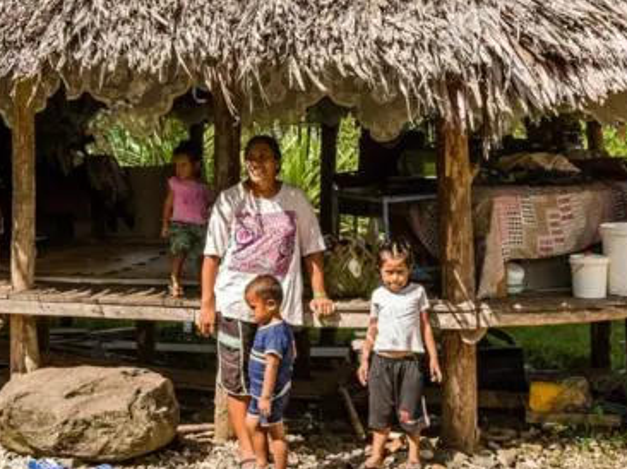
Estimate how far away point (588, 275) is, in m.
6.566
